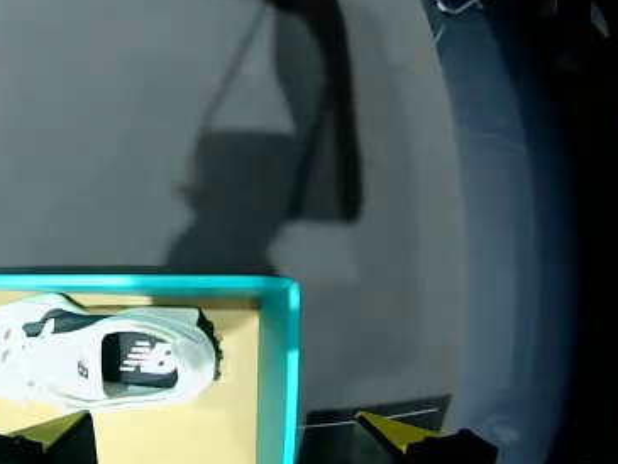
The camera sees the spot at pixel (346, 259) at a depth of 41.5 centimetres.
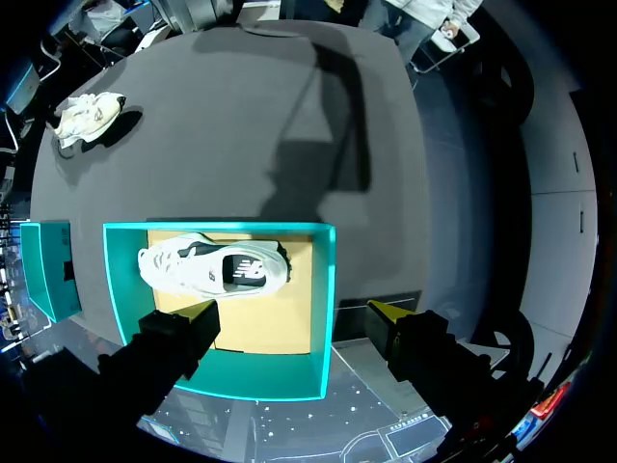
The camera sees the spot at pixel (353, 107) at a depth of 38.9 centimetres.
